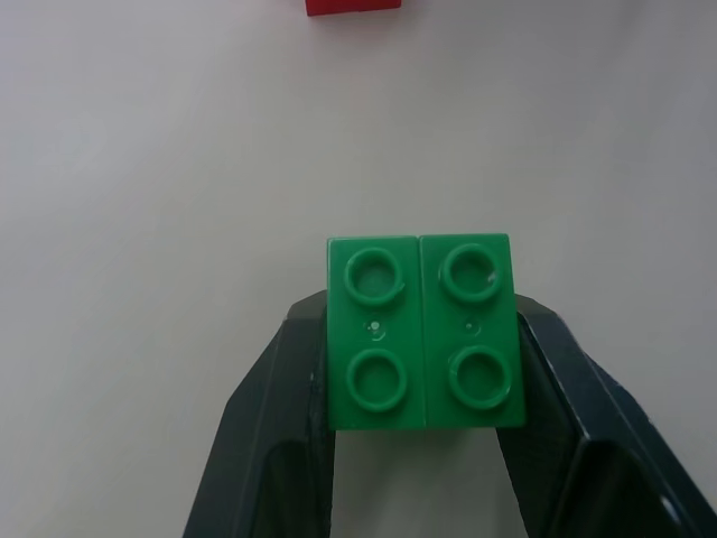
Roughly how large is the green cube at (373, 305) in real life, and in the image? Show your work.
Physical size: about 3.3 cm
Opposite edges: (371, 238), (377, 429)
Apparent size = sqrt((377 - 371)^2 + (429 - 238)^2) = 191 px
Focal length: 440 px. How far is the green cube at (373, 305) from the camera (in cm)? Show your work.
Distance from the camera = focal length * physical size / apparent size = 440 * 3.3 / 191 = 7.6 cm
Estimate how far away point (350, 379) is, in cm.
7.2
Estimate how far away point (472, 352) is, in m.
0.072
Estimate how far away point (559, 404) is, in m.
0.063
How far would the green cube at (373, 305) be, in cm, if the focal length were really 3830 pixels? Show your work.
Distance from the camera = focal length * physical size / apparent size = 3830 * 3.3 / 191 = 66.2 cm
